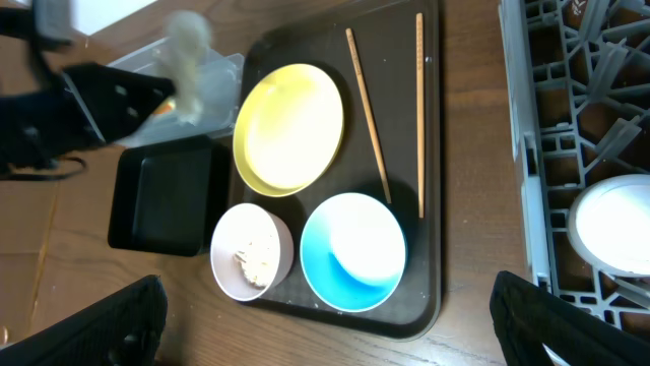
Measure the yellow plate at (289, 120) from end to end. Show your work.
Actual span ≈ 18.2 cm
Endpoints: (258, 191), (319, 69)
Span in the image = sqrt((319 - 258)^2 + (191 - 69)^2) = 136 px
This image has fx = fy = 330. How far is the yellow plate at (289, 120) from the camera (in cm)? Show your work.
Depth = focal length * actual span / span in the image = 330 * 18.2 / 136 = 44.2 cm
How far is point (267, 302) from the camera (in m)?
0.44
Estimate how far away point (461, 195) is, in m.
0.33
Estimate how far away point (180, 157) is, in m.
0.58
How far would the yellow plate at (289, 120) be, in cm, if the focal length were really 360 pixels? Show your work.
Depth = focal length * actual span / span in the image = 360 * 18.2 / 136 = 48.2 cm
